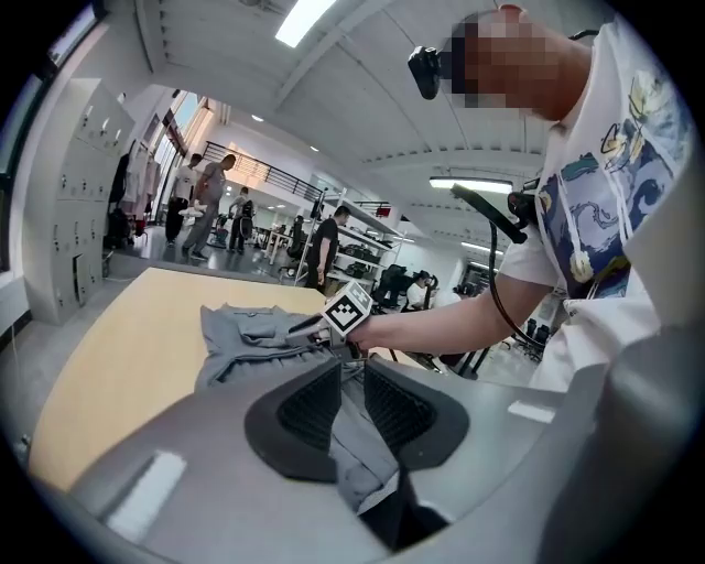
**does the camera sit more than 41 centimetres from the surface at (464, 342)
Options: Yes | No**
No

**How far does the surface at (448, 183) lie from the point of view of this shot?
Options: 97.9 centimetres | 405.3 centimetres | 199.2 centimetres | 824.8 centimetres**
199.2 centimetres

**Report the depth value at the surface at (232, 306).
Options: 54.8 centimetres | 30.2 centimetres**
54.8 centimetres

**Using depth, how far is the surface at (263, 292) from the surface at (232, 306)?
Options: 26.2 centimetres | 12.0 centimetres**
26.2 centimetres

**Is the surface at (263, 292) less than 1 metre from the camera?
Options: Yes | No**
Yes

